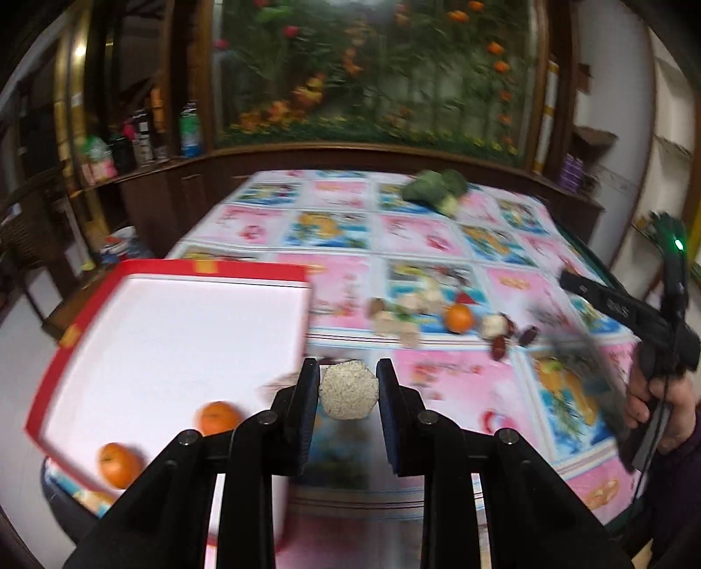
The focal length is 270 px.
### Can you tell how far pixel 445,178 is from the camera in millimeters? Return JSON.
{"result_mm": 467}

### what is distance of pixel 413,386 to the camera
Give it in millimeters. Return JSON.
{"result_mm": 208}

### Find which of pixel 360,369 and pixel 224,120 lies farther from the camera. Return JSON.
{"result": "pixel 224,120"}

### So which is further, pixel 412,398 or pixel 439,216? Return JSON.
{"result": "pixel 439,216"}

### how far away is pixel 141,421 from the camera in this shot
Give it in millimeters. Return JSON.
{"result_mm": 149}

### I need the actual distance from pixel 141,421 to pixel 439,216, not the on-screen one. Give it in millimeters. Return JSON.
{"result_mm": 533}

